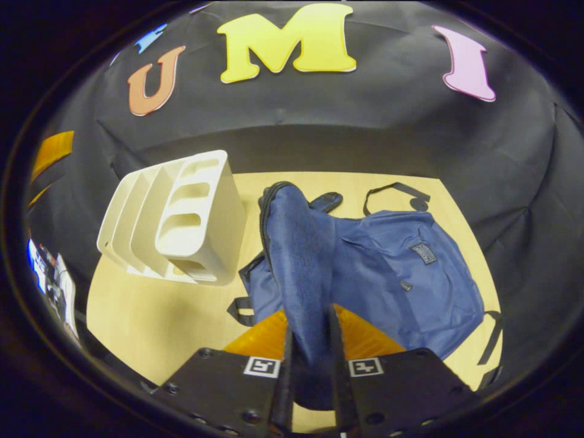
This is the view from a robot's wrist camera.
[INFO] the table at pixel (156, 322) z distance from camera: 317 mm
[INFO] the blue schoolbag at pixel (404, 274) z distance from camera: 286 mm
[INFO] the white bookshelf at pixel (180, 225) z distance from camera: 338 mm
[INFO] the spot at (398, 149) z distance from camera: 483 mm
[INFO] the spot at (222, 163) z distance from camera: 358 mm
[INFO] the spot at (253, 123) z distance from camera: 493 mm
